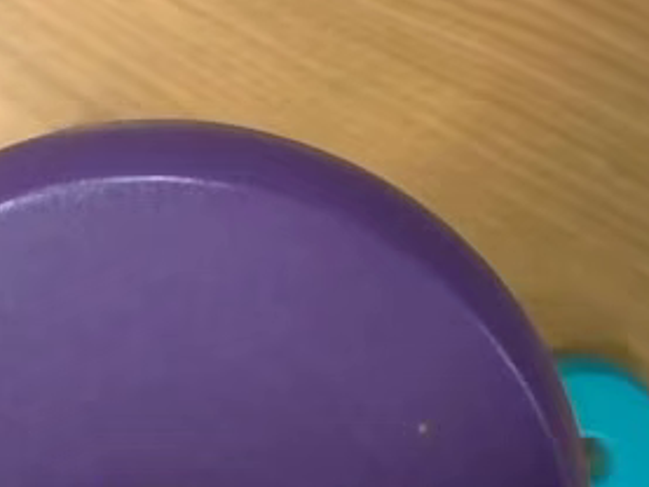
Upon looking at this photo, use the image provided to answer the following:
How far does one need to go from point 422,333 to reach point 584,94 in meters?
0.258

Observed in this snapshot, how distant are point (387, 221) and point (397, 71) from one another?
0.780ft

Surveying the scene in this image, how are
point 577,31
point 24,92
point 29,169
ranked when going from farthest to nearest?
point 577,31
point 24,92
point 29,169

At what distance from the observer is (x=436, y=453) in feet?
0.258

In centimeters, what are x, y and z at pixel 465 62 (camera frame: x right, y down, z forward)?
(4.5, -6.0, 30.9)

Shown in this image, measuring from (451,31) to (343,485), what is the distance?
24.9cm

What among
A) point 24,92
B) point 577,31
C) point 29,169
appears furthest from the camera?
point 577,31

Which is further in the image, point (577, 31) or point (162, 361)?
point (577, 31)

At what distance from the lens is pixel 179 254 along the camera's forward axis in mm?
72

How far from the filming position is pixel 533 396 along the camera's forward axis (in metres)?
0.079

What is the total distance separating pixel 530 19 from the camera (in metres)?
0.311

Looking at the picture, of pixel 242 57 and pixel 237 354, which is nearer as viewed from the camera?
pixel 237 354

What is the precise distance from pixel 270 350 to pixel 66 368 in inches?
0.67

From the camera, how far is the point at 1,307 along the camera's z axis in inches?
2.81

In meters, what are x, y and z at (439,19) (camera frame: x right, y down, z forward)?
(0.037, -0.073, 0.307)

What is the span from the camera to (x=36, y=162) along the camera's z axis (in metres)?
0.074

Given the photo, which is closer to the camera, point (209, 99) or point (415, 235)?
point (415, 235)

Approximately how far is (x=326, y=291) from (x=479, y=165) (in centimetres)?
24.6

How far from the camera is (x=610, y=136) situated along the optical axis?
31.9 cm

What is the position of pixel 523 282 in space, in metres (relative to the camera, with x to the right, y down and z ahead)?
(0.065, 0.013, 0.320)

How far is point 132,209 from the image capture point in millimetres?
71

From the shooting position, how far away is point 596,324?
0.325 m

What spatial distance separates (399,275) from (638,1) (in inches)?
10.67
